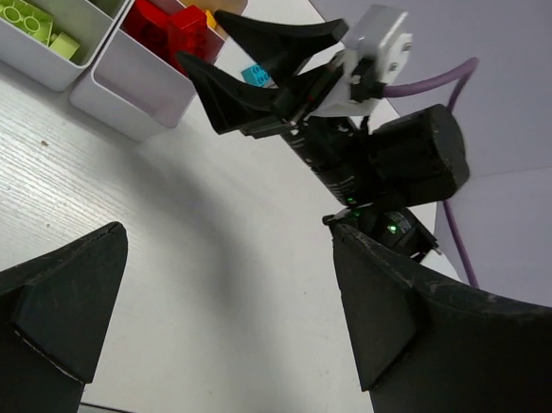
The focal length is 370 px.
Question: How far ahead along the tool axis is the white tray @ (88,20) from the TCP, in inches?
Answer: Roughly 9.5in.

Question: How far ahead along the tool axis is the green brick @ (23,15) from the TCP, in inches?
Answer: Roughly 9.8in.

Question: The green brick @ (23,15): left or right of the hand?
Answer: The green brick @ (23,15)? left.

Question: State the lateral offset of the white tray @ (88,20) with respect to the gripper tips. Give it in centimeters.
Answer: Something like 13.3cm to the left.

